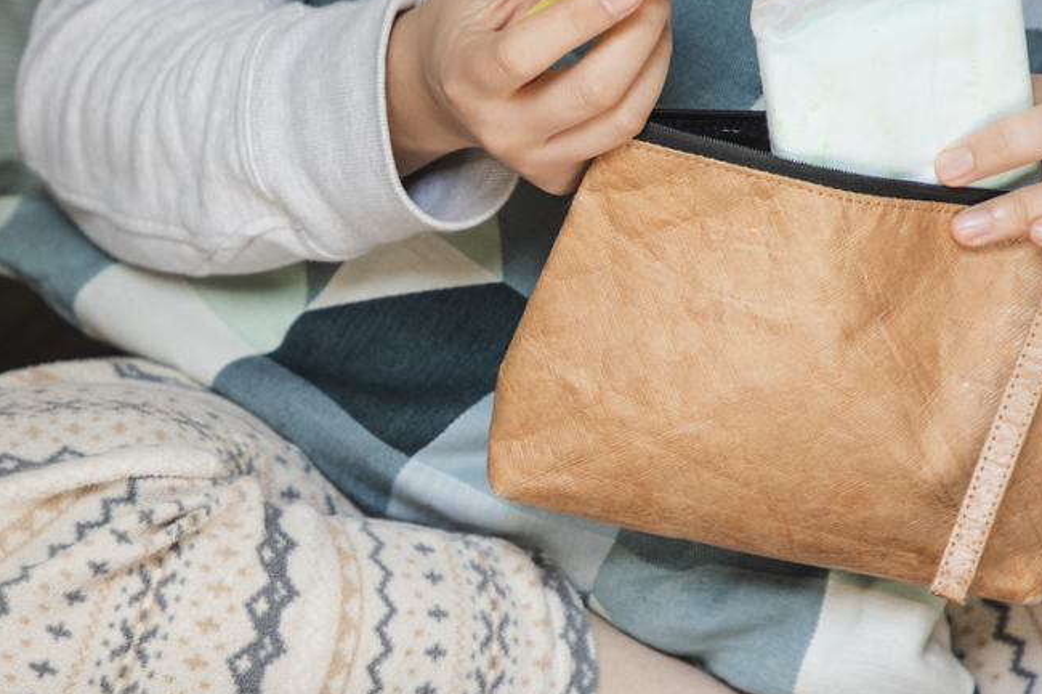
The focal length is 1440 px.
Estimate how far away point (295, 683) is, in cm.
55.6
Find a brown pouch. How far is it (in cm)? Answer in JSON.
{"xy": [811, 369], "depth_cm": 48.8}
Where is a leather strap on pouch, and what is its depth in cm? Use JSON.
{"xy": [1009, 427], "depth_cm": 48.2}
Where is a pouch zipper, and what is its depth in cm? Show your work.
Location: (751, 129)
Edge pixels: (650, 121), (1004, 193)
Span in pixels = √((1004 - 650)² + (193 - 121)²) = 361 px
Physical span ≈ 12.3 cm
Distance = focal length · physical span / span in pixels = 1440 · 12.3 / 361 = 49.1 cm
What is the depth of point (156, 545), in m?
0.560
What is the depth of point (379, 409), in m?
0.656
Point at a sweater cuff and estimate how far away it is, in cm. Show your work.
Location: (351, 138)
Edge pixels: (271, 26), (422, 231)
Span in pixels = √((422 - 271)² + (231 - 26)²) = 255 px
Physical span ≈ 9.8 cm
Distance = focal length · physical span / span in pixels = 1440 · 9.8 / 255 = 55.3 cm
